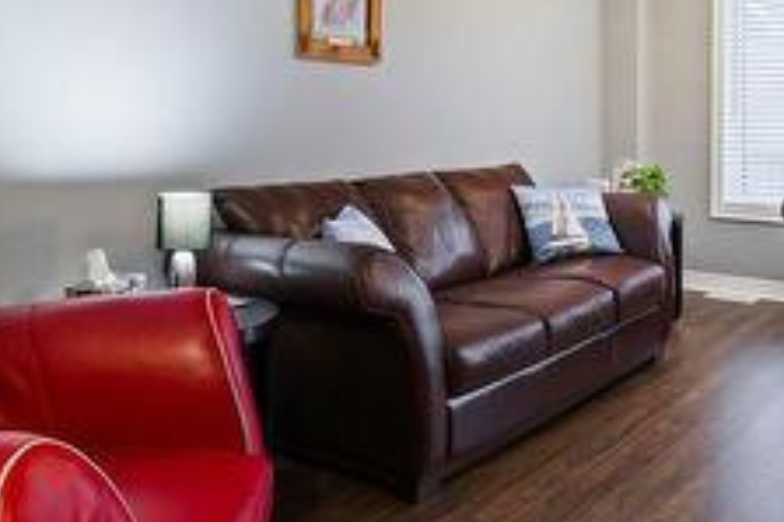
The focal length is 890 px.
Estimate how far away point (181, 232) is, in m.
2.758
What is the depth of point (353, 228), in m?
3.127
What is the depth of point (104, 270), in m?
2.467
